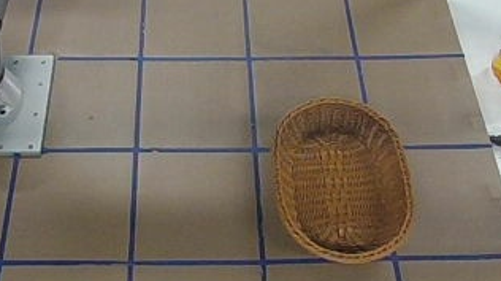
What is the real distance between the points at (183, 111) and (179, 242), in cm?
29.5
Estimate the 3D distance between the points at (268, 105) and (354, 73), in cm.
21.2
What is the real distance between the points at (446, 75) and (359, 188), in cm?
36.7
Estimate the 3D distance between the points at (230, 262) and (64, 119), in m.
0.467
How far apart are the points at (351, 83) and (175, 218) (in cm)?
49.3
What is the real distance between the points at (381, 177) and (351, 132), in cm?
11.6
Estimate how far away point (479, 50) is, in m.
1.406
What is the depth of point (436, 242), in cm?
107.9
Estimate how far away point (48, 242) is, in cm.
108.5
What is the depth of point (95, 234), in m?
1.090
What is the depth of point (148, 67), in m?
1.290
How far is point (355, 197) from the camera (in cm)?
110.3
